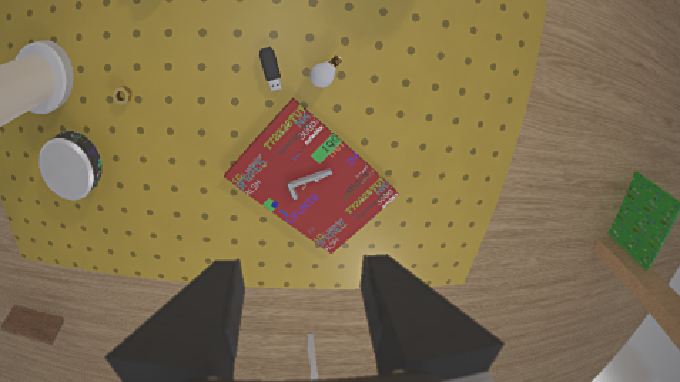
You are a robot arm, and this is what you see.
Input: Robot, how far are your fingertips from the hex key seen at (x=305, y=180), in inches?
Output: 11.7 inches.
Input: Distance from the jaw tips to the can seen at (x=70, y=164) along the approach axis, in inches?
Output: 9.8 inches.
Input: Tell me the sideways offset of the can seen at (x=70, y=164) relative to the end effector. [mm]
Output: Left by 272 millimetres.
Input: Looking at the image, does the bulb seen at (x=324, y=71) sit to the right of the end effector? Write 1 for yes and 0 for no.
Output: 1
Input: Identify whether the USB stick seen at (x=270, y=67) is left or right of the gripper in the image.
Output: Left.
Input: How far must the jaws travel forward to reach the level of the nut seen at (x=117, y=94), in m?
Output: 0.281 metres.
